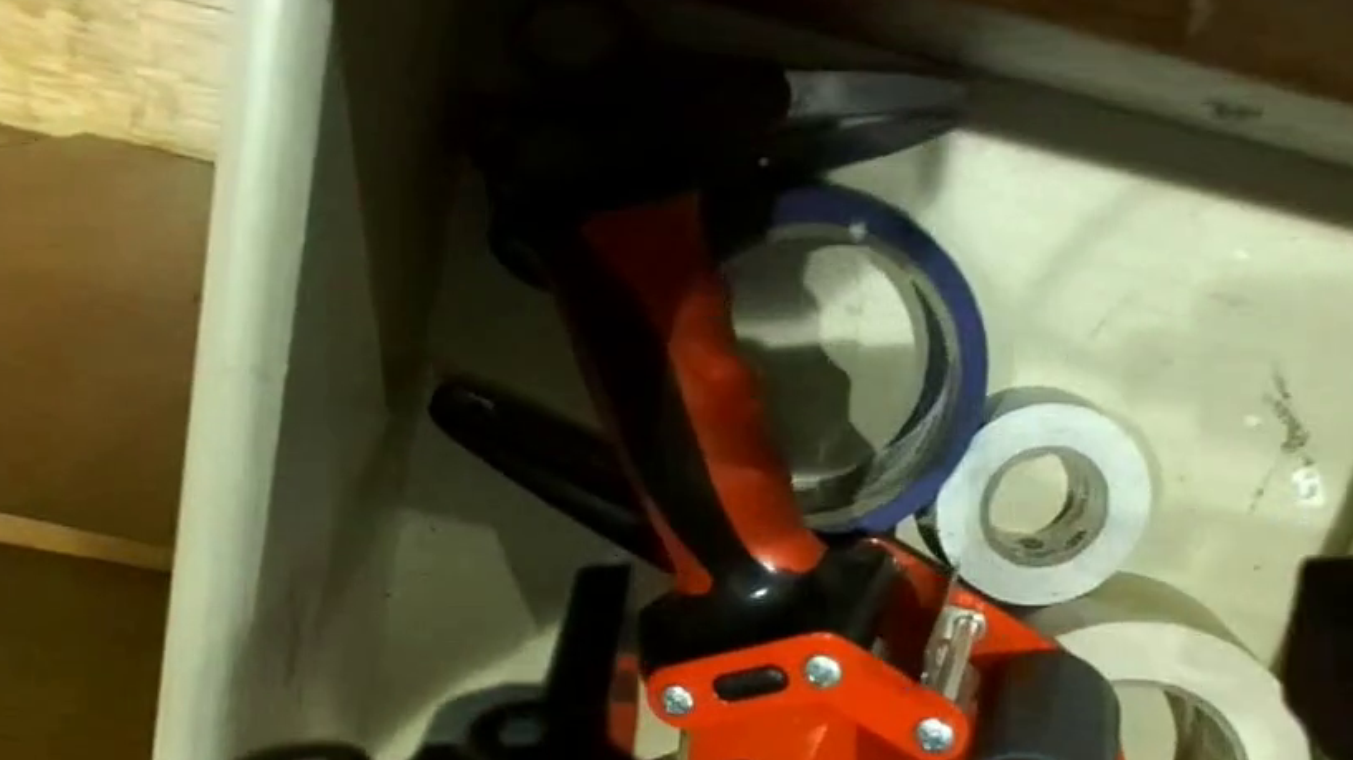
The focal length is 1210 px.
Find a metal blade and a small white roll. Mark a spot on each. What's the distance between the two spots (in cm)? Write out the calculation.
Metal blade: at (875, 98), depth ≈ 30.7 cm
Small white roll: at (1113, 514), depth ≈ 33.5 cm
Difference across the image ≈ 12.7 cm
Depth difference = 33.5 - 30.7 = 2.8 cm
Straight-line distance = √(difference across the image² + depth difference²) = √(12.7² + 2.8²) = 13.0 cm
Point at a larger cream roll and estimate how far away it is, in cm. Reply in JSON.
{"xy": [1261, 727], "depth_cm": 34.8}
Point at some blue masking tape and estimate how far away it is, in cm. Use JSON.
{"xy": [962, 346], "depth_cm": 31.2}
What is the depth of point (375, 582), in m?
0.317
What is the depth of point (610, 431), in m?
0.286
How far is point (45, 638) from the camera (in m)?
0.337
